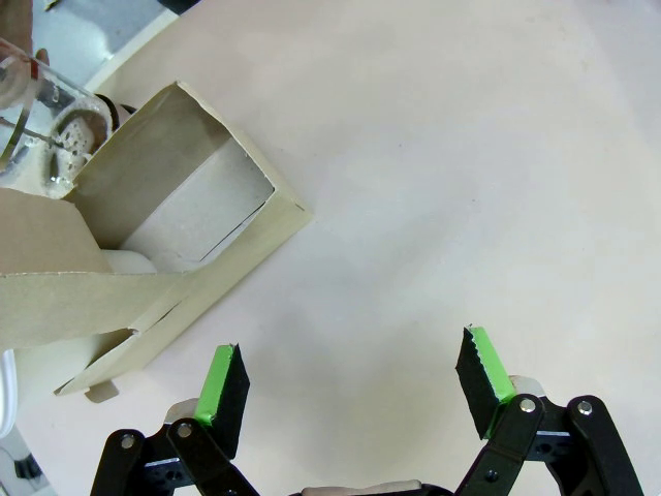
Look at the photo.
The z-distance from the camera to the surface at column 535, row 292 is 21.9 cm.
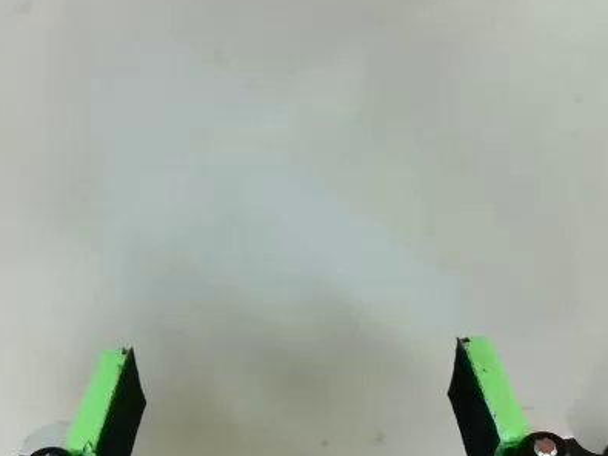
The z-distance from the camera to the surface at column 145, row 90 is 24.5 cm.
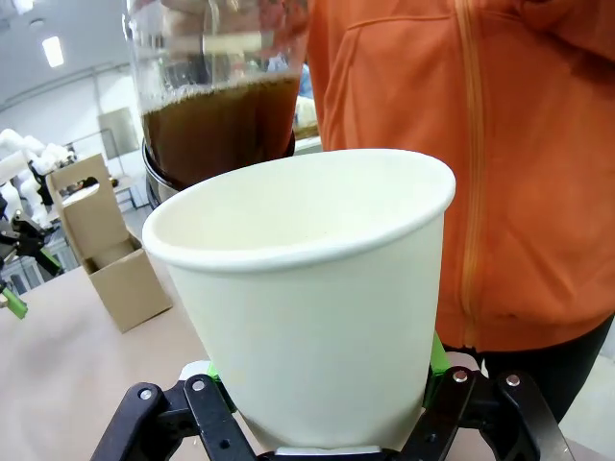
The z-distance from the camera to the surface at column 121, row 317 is 40.4 cm.
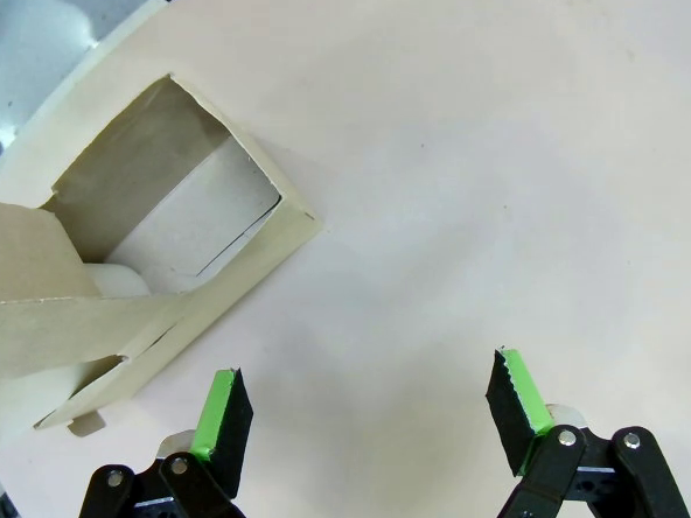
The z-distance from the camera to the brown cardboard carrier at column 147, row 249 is 26.2 cm.
